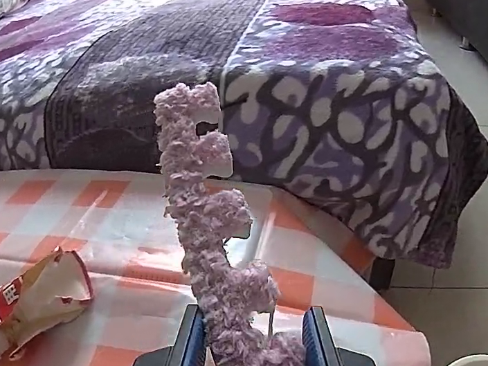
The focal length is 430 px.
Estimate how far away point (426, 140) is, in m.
0.46
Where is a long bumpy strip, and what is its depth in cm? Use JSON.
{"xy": [255, 364], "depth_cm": 10.4}
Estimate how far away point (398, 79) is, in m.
0.47
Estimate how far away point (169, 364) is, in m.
0.09
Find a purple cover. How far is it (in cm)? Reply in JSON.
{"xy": [339, 111], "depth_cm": 47.2}
